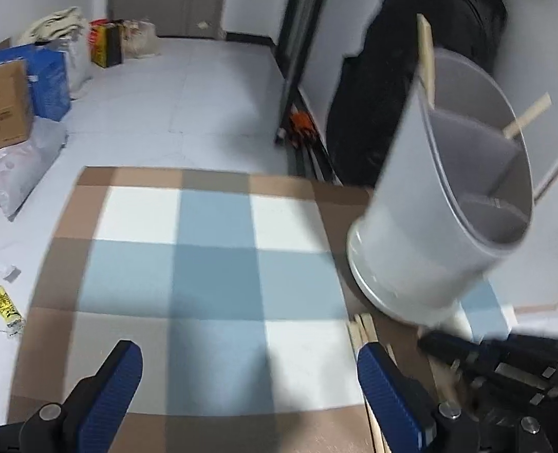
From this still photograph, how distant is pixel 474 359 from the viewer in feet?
0.521

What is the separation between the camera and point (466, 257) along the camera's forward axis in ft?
0.537

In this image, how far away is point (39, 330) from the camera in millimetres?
152

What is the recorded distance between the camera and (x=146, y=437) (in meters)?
0.133

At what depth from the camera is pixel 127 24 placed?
4.619 feet

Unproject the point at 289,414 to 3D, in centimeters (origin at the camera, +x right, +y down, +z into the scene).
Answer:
(0.8, 11.1, 16.4)

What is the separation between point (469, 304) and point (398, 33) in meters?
0.401

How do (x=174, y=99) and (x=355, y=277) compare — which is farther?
(x=174, y=99)

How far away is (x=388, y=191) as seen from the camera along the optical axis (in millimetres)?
199

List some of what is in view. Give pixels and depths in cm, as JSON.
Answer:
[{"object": "black bag", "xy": [390, 69], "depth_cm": 42.2}, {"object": "checked table mat", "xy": [208, 275], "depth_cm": 21.8}]

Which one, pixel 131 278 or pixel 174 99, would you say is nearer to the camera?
pixel 131 278

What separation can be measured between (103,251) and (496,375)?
0.270 meters

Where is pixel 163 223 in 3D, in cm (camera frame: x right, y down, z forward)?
(-9.2, -0.4, 24.0)

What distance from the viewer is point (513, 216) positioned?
0.175 m

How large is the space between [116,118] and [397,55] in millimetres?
1049

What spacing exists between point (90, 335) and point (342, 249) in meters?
0.208

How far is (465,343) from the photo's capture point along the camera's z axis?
0.175m

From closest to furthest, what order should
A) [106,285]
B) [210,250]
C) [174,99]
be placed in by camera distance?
[106,285]
[210,250]
[174,99]
